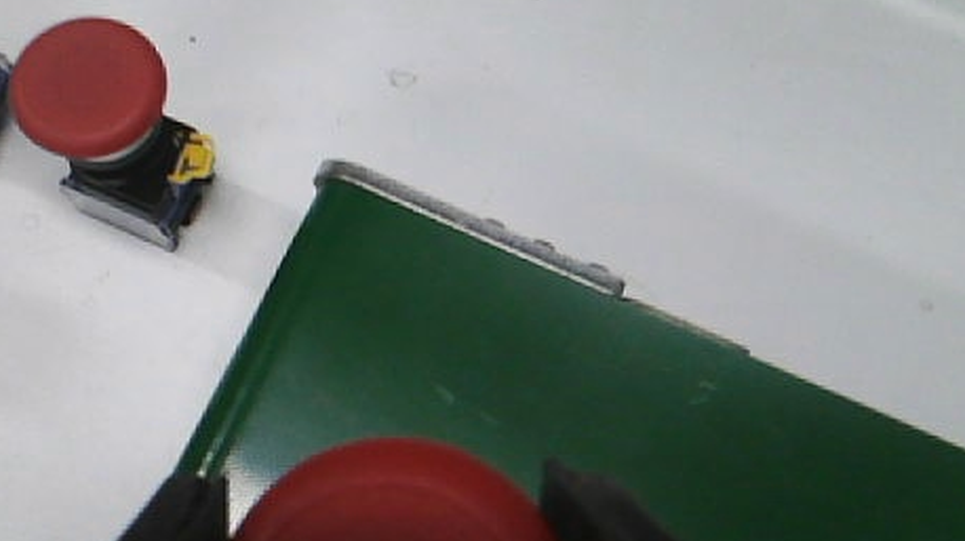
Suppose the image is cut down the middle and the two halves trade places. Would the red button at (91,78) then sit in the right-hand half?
yes
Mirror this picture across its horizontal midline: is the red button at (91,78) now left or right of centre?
left
